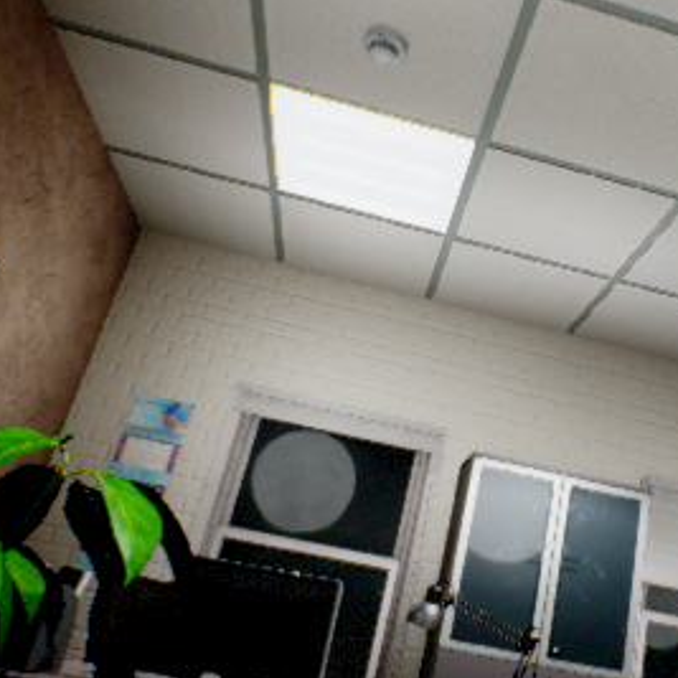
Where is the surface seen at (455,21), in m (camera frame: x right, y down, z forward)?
(0.45, -1.19, 2.99)

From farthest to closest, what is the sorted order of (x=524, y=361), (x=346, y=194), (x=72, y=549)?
1. (x=524, y=361)
2. (x=72, y=549)
3. (x=346, y=194)

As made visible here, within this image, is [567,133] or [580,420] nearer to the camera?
[567,133]

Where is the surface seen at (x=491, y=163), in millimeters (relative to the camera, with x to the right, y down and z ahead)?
(744, -840, 3794)

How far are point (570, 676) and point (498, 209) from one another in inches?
100

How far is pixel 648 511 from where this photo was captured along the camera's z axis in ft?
16.6

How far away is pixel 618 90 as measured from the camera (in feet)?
10.0

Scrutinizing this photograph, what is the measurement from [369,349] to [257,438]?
0.90 meters

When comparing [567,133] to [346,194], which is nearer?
[567,133]

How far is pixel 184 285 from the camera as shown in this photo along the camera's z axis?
5546 mm

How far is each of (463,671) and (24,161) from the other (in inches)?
128

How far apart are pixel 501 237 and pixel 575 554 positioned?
1.85m

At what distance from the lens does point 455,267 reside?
496 centimetres

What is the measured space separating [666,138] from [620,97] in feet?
1.04

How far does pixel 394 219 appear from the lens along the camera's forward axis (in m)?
4.59

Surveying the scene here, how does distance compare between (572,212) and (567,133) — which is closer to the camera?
(567,133)

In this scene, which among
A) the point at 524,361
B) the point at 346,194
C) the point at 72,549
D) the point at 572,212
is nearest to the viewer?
the point at 572,212

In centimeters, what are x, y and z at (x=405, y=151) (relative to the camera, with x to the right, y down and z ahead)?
(34, -91, 391)

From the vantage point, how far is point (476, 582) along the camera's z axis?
4.44 meters

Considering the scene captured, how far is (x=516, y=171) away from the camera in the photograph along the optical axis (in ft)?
12.4

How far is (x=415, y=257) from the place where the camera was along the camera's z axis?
4.98m

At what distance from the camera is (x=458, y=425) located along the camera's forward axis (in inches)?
208

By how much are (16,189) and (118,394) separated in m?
1.73
